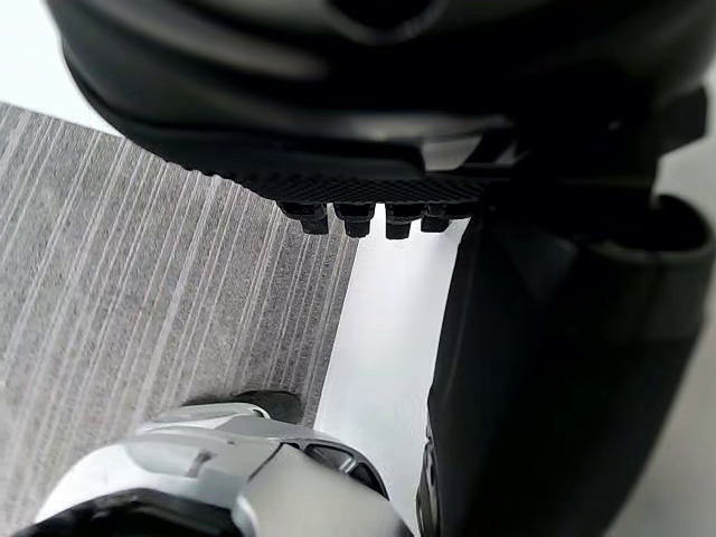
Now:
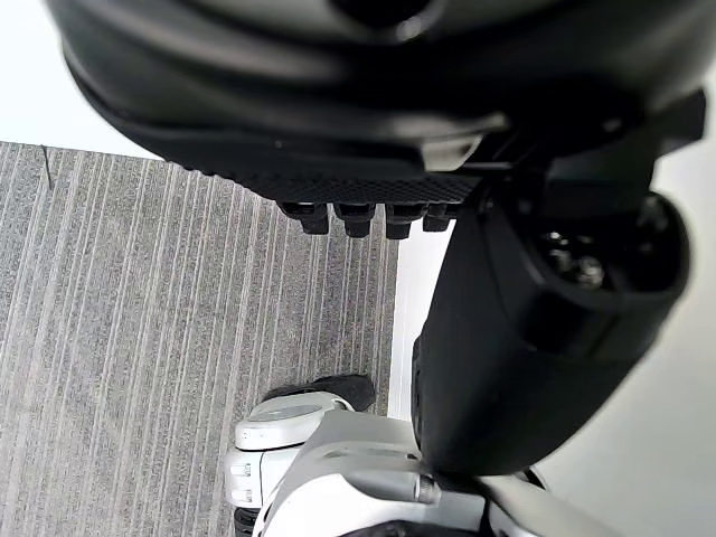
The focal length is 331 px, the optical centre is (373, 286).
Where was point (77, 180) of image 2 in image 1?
[17, 140]
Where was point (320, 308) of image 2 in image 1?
[259, 318]
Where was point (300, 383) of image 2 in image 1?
[223, 394]
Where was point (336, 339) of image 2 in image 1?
[269, 353]
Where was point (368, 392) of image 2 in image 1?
[295, 411]
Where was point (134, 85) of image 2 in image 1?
on the gripper
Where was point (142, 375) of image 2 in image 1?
[49, 362]
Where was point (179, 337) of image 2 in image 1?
[97, 327]
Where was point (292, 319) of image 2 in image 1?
[226, 325]
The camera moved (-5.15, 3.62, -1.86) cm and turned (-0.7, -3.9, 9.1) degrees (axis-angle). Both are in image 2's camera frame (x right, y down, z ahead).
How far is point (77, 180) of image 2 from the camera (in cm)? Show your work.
Same point in image 1: (17, 140)
Lens distortion: too large to triangulate
Depth by eye ≈ 58.2 cm
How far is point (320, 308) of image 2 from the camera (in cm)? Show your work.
Same point in image 1: (259, 318)
Lens distortion: small
With the camera's turn undone = (259, 318) rotated by (0.7, 3.9, -9.1) degrees = (290, 329)
Shift in x = 290 - 320 = -30 px
Pixels from centre = 290 - 373 = -83 px
Depth = (focal length · move right - pixels from centre · move ahead) / shift = (331 · (-5.15) - (-83) · (-1.86)) / (-30) = (-1704.65 - 154.38) / (-30) = -1859.03 / (-30) = 62.0 cm
